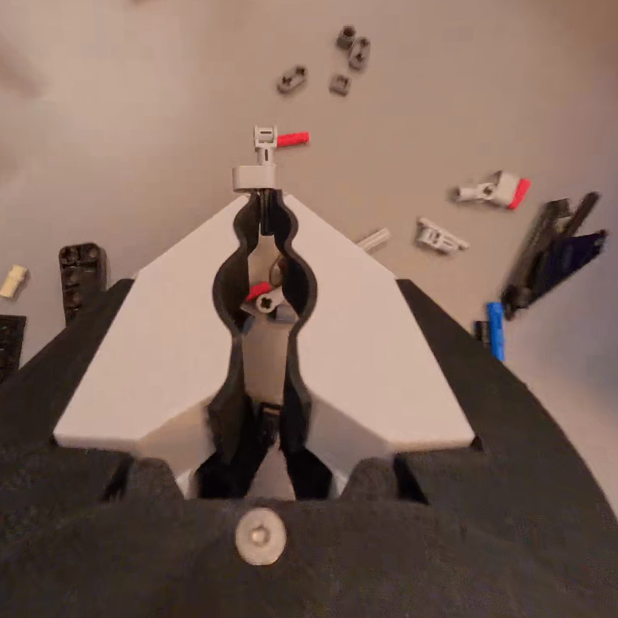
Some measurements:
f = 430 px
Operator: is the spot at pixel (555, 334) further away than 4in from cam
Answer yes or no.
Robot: Yes
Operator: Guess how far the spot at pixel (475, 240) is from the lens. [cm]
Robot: Estimated at 19.7cm.
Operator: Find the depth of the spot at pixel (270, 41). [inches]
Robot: The camera is 7.0in from the spot at pixel (270, 41).
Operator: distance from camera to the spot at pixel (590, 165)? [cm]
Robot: Looks like 20.8cm.
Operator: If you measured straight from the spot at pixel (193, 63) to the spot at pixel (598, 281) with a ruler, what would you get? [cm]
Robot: Roughly 20.5cm in a straight line.
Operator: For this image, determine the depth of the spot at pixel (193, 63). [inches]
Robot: Approximately 6.7in.
